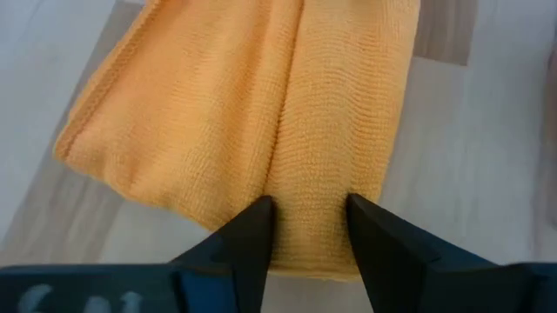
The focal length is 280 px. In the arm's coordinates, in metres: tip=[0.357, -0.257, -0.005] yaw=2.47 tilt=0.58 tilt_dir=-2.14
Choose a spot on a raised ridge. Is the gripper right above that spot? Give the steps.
Raised ridge: pixel (312, 196)
Spot straight below the gripper: (307, 208)
Gap right in the picture ≈ 0.002 m
Gap up in the picture ≈ 0.005 m
Picture right, in the arm's axes = (cos(yaw), sin(yaw)) = (cos(2.47), sin(2.47)) = (-0.783, 0.622)
Picture up, in the arm's axes = (-sin(yaw), cos(yaw)) = (-0.622, -0.783)
Move = gap right * picture right + gap up * picture up = 0.002 * (-0.783, 0.622) + 0.005 * (-0.622, -0.783) = (-0.005, -0.003) m
Goal = tip + move = (0.357, -0.257) + (-0.005, -0.003) = (0.352, -0.260) m
Length of the move = sqrt((-0.005)^2 + (-0.003)^2) = 0.006 m
Lined up (within 0.02 m)? 0.006 < 0.02, so yes
